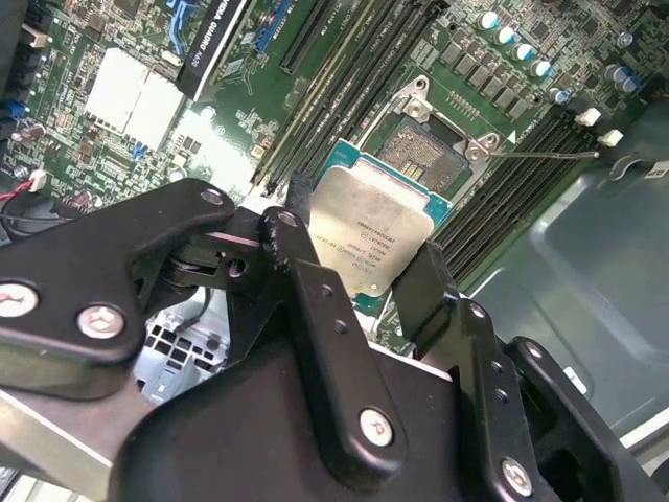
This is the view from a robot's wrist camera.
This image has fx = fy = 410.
Input: The small square silvery-grey cpu at column 378, row 225 or point column 230, row 35: which one is farther away from the camera?
Output: point column 230, row 35
Input: Which one is deeper in the image, point column 53, row 363 or point column 528, row 433?
Output: point column 528, row 433
Input: What depth would a depth sensor at the camera report for point column 427, row 483? Use m. Number only.
Output: 0.065
Input: What's the spatial distance between point column 161, row 179 and the small square silvery-grey cpu at column 378, row 225? Use m. Number only.
Output: 0.180
Input: How far off is point column 161, row 179 from whoever took this picture? Use m. Number only.
Output: 0.264
Input: Is the gap between the camera and point column 155, row 245 smaller than 0.042 metres?
Output: no
